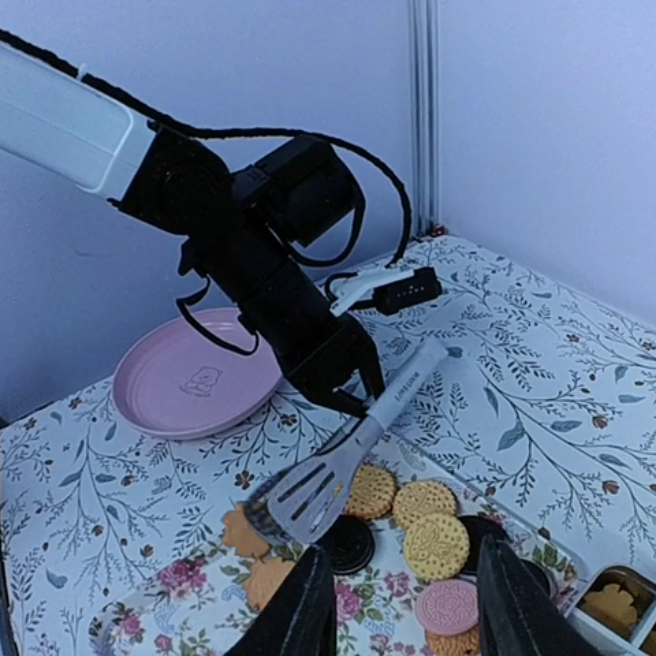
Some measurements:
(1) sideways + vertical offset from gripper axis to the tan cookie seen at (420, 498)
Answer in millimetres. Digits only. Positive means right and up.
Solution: [15, -171]
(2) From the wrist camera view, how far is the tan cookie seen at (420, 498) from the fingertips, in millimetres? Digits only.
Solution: 251
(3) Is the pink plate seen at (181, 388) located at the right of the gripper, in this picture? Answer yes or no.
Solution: no
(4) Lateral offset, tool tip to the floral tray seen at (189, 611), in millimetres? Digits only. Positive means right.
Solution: -149
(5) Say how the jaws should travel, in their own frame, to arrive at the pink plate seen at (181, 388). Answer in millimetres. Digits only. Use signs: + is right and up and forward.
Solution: [-229, -165, 318]
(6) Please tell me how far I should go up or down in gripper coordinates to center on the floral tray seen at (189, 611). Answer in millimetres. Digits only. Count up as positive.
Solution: -207
